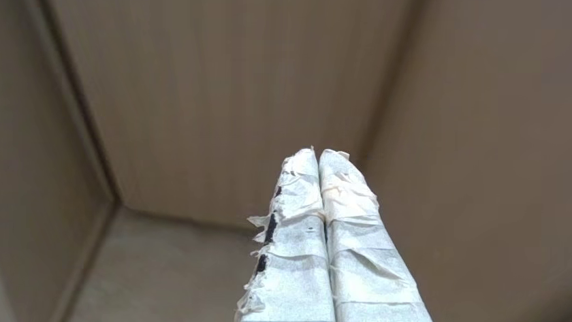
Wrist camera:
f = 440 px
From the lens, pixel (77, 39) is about 56.7 cm away.
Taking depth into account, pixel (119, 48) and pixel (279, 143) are 25.6 cm apart.
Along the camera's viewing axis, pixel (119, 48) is 57.3 cm out.
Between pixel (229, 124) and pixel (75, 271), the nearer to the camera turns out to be pixel (229, 124).
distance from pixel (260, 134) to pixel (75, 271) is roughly 45.2 cm
